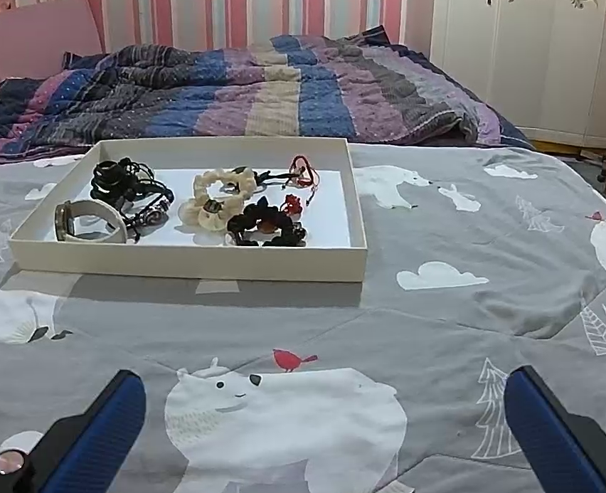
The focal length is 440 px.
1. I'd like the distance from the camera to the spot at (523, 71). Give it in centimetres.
232.4
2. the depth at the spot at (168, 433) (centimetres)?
24.0
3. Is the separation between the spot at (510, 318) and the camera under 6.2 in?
No.
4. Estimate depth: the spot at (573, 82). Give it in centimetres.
233.9
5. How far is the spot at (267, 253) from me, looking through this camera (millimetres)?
345
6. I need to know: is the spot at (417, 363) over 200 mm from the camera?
Yes.
